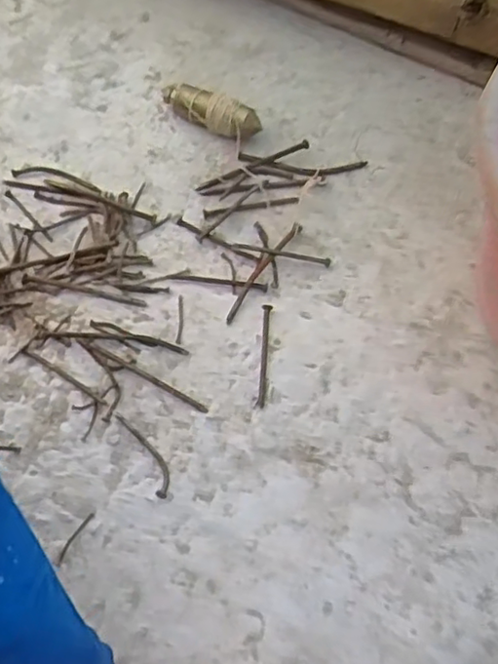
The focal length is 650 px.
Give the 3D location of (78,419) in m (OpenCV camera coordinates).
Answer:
(-0.116, 0.060, 0.444)

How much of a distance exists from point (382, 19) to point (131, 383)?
14.07 inches

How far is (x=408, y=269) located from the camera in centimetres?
48.7

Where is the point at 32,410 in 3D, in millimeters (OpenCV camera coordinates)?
(-149, 54, 448)

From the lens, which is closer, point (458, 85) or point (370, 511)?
point (370, 511)

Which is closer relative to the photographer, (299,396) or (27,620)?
(27,620)

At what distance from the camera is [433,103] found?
0.538 meters

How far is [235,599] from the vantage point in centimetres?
40.3

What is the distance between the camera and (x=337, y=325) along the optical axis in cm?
46.9

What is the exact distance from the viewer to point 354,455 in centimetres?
43.8

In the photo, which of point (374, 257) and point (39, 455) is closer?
point (39, 455)

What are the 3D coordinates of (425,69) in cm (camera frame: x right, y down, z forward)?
(15.0, -22.2, 55.3)

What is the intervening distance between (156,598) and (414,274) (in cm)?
29.0

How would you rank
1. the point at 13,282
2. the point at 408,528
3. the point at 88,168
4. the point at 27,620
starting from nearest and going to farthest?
the point at 27,620, the point at 408,528, the point at 13,282, the point at 88,168

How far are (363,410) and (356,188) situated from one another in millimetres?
181

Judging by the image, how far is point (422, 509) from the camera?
0.425m

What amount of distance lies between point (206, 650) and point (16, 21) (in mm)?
517

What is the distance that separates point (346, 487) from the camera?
0.431 meters

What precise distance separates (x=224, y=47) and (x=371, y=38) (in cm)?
12.4

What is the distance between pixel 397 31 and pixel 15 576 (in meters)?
0.491

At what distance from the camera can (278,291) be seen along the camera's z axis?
1.581 feet

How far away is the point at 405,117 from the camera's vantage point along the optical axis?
21.00 inches

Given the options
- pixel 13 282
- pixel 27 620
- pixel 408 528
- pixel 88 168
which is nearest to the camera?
pixel 27 620
